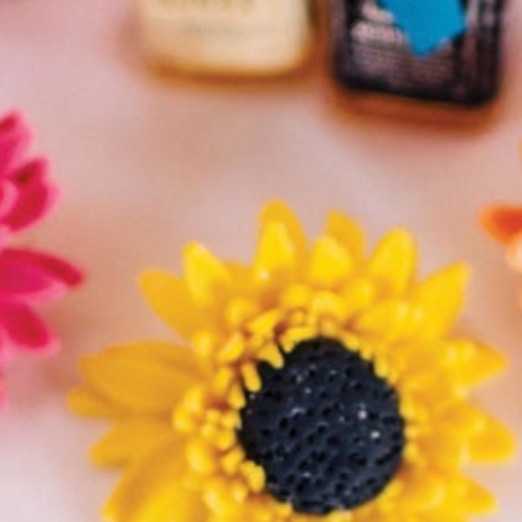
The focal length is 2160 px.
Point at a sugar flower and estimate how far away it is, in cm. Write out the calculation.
Location: (297, 419)
Edges: (108, 507), (478, 343)
Apparent span = √((478 - 108)² + (507 - 343)²) = 405 px
Actual span ≈ 6.4 cm
Depth = focal length · actual span / apparent span = 2160 · 6.4 / 405 = 34.1 cm
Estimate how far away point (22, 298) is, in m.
0.36
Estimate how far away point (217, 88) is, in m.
0.40
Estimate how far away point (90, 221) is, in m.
0.38
